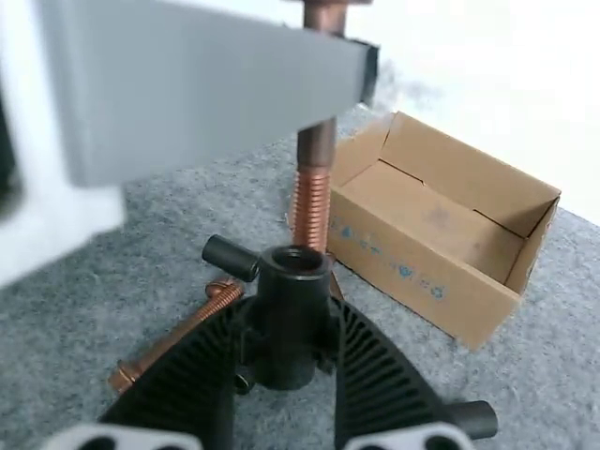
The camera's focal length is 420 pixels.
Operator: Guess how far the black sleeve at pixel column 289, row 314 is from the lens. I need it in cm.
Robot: about 10.5cm
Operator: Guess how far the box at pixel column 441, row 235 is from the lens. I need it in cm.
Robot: about 33.4cm
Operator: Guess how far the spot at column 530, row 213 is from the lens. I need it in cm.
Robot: about 34.3cm
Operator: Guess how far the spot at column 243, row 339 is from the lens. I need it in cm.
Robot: about 10.6cm
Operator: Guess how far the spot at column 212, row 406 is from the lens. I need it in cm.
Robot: about 8.1cm
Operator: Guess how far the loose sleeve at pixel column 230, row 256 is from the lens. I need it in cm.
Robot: about 25.3cm
